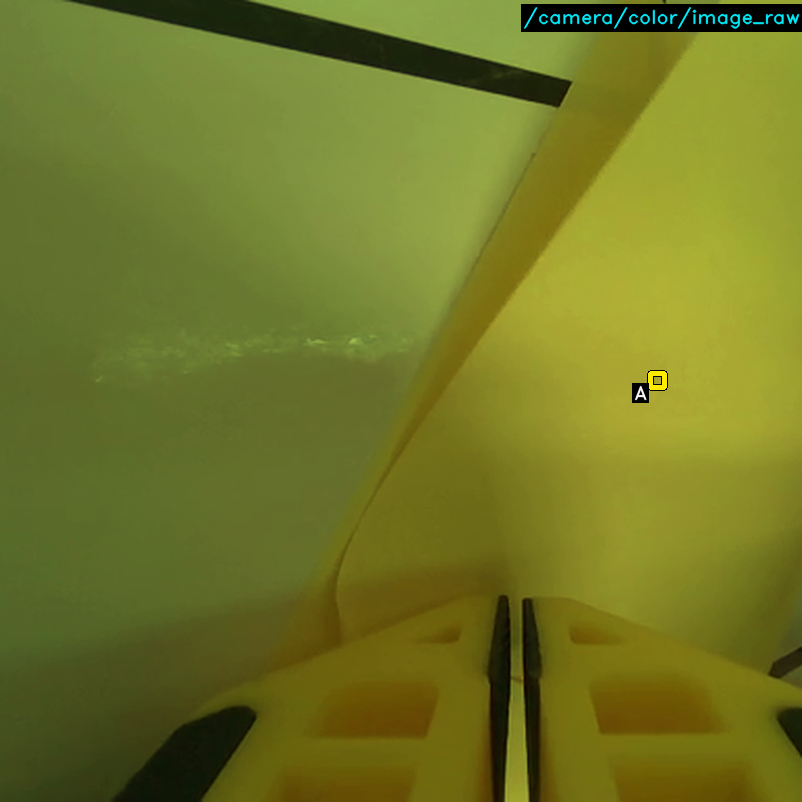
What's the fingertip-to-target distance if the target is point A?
Around 4.3 centimeters.

